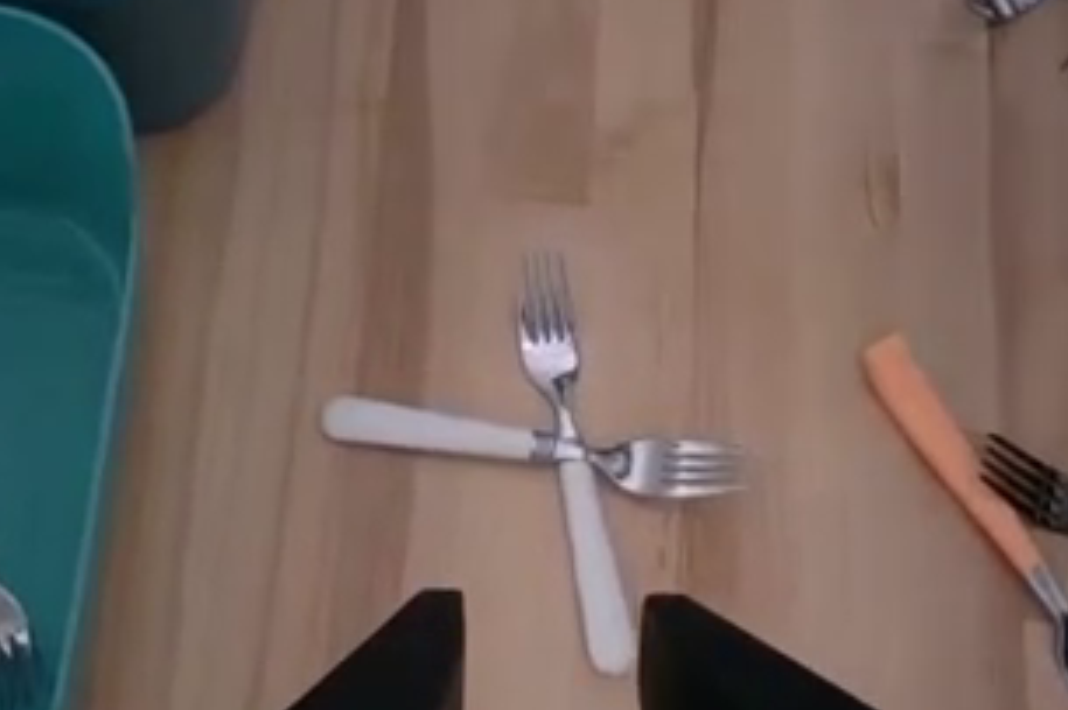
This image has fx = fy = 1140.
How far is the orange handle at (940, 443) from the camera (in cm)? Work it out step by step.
Real span ≈ 11.1 cm
Edges: (875, 343), (1025, 575)
Span in pixels = √((1025 - 875)² + (575 - 343)²) = 276 px
Depth = focal length · real span / span in pixels = 1140 · 11.1 / 276 = 45.8 cm
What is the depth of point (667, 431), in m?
0.47
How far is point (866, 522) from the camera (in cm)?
46.3
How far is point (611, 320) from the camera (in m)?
0.48
